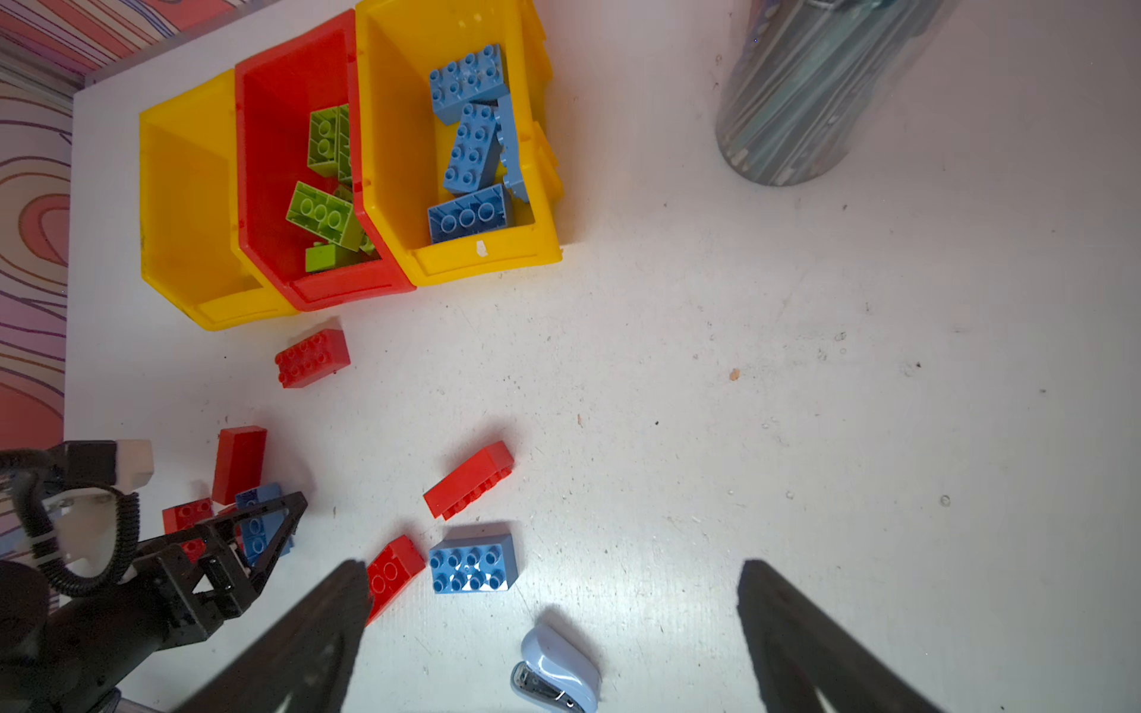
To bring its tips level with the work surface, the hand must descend 20 cm.
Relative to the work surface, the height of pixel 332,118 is 2 cm.
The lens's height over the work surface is 29 cm.
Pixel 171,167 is 6 cm above the work surface.
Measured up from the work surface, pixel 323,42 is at 7 cm.
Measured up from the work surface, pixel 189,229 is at 4 cm.
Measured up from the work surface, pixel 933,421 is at 0 cm.
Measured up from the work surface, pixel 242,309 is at 4 cm.
